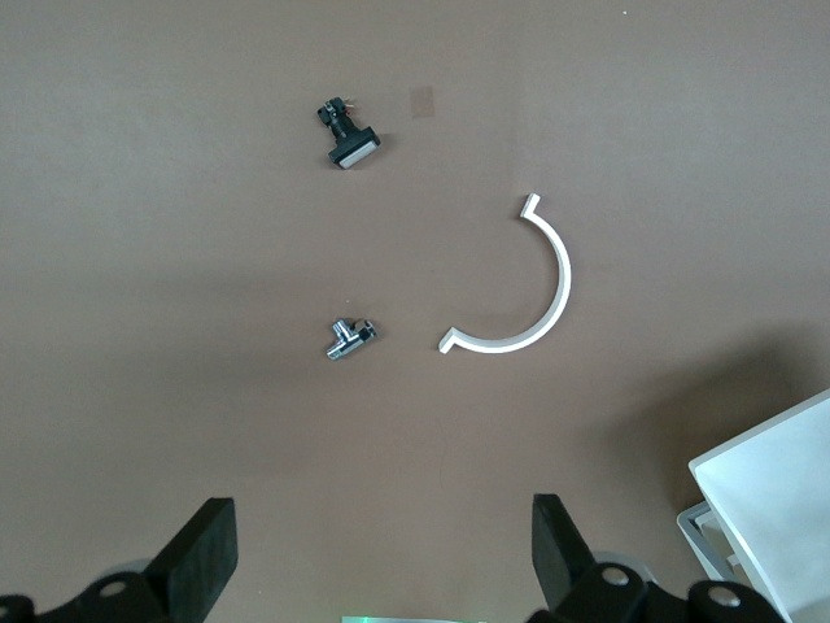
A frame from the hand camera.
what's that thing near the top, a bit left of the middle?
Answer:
it's a small black part with a knobby end and a pale strip on its wider end.
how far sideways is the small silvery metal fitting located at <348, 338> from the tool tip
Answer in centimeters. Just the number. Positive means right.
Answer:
-6.9
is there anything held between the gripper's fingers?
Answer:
no, nothing's in them
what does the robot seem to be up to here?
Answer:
probably picking up small loose parts
